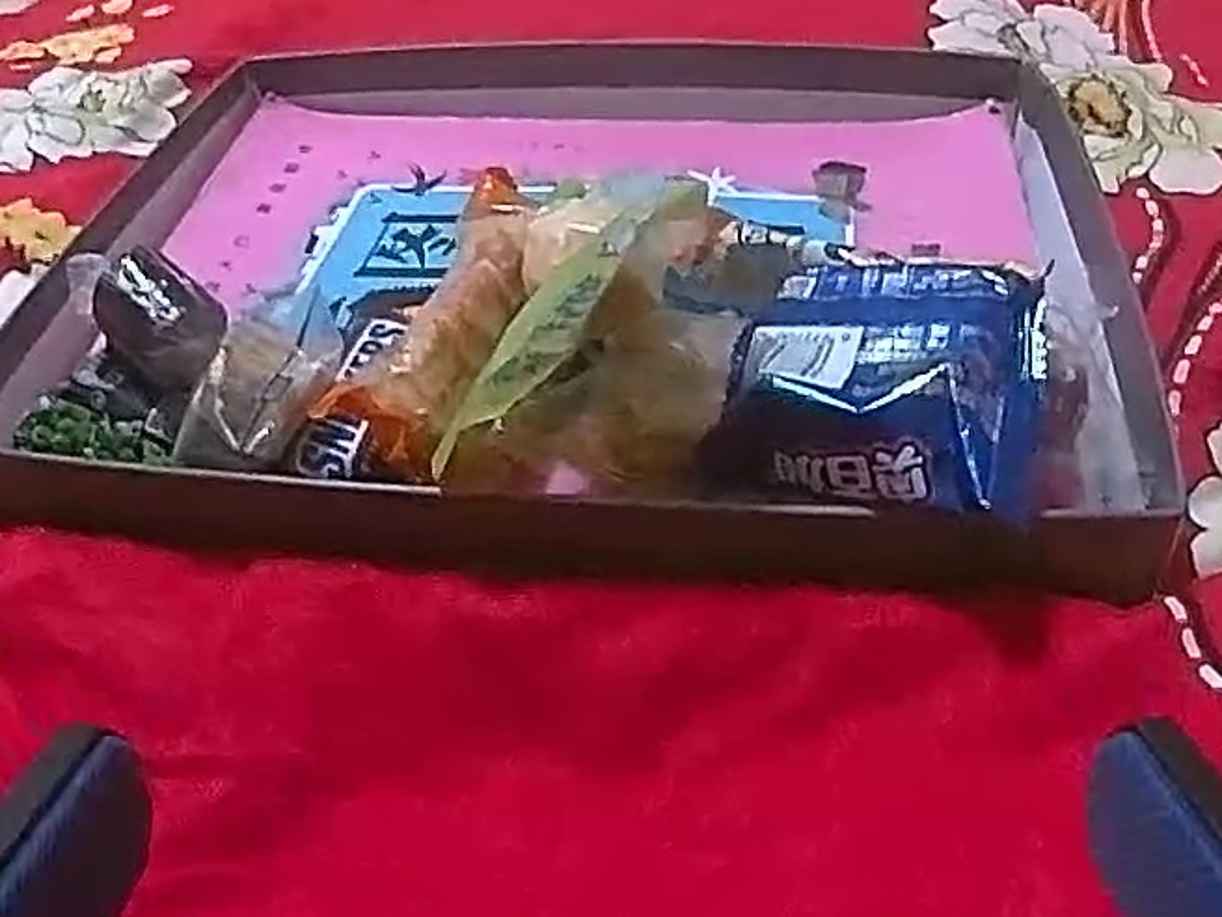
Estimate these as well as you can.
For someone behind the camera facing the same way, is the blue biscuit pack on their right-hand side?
Yes
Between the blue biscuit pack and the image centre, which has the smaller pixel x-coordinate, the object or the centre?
The centre
